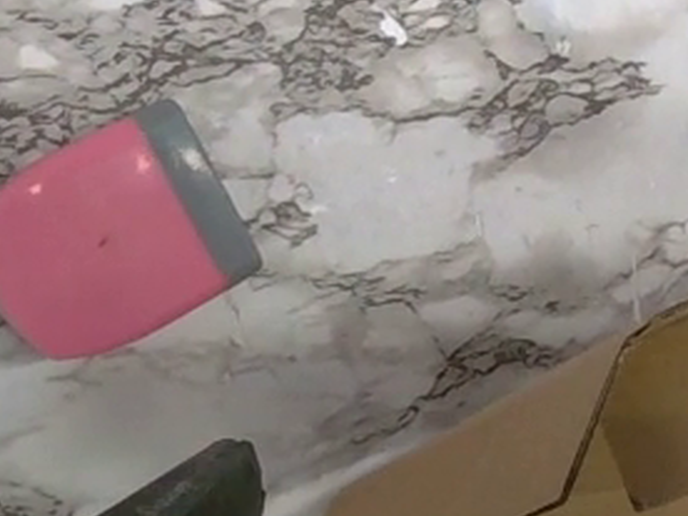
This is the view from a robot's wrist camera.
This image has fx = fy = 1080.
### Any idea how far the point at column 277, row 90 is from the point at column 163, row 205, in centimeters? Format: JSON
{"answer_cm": 5.1}

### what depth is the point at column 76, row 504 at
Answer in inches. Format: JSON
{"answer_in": 10.2}

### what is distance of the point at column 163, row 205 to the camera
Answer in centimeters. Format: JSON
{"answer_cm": 24.4}

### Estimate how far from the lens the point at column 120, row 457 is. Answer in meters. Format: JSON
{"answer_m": 0.262}

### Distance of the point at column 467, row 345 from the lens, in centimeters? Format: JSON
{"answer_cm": 30.0}

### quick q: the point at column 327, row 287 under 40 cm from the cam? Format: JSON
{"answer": true}

